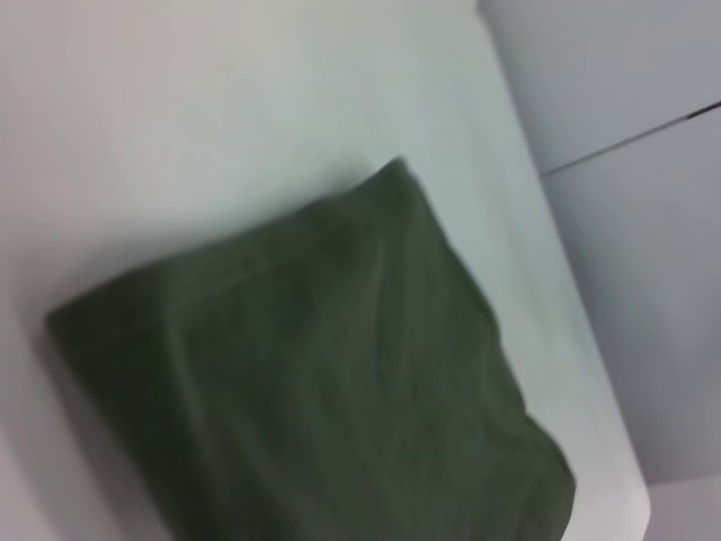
Prompt: What is the depth value of the spot at (x=626, y=471)?
Response: 28.1 inches

Prompt: Report the point-to-point distance between the spot at (x=594, y=89) and the spot at (x=95, y=414).
Response: 27.2 inches

Prompt: The spot at (x=293, y=326) — depth?
Response: 10.9 inches

Prompt: Which is the closer of the two, the spot at (x=234, y=229) or the spot at (x=95, y=414)?
Response: The spot at (x=95, y=414)

Prompt: which one closer to camera, the spot at (x=86, y=54) or the spot at (x=594, y=89)?
Response: The spot at (x=86, y=54)

Prompt: Checking: how far is the spot at (x=679, y=32) from my camera right now?
Response: 28.3 inches

